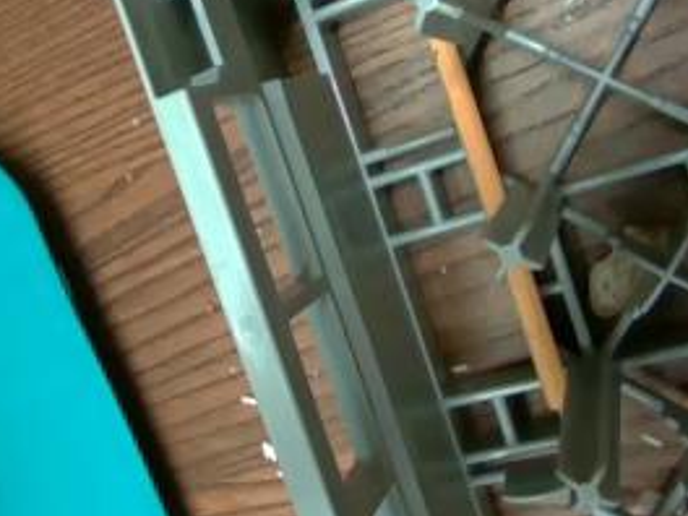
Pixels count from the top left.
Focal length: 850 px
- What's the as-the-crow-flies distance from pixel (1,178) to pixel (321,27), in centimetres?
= 13.4
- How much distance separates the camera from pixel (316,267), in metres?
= 0.217
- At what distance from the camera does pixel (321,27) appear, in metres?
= 0.252
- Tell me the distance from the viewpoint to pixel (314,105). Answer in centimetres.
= 23.6
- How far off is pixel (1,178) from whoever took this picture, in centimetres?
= 30.0
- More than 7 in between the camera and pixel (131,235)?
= yep
